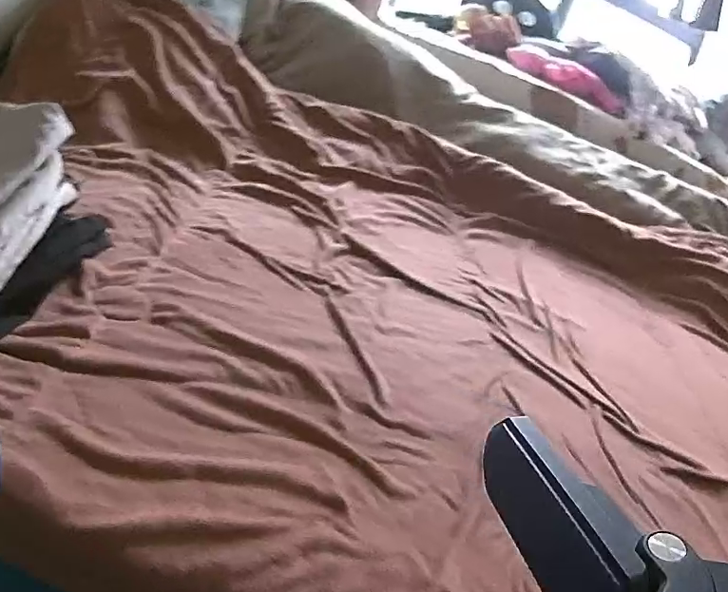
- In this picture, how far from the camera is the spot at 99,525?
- Roughly 29.9 cm
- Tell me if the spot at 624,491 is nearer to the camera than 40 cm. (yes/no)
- No
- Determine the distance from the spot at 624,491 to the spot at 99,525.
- Roughly 48.5 cm
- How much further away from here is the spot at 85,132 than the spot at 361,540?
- Roughly 36.4 cm
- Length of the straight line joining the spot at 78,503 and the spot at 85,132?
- Roughly 61.3 cm
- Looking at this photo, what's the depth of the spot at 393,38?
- Roughly 130.2 cm
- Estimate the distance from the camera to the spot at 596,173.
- Roughly 131.4 cm
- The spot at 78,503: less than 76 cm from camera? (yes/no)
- Yes
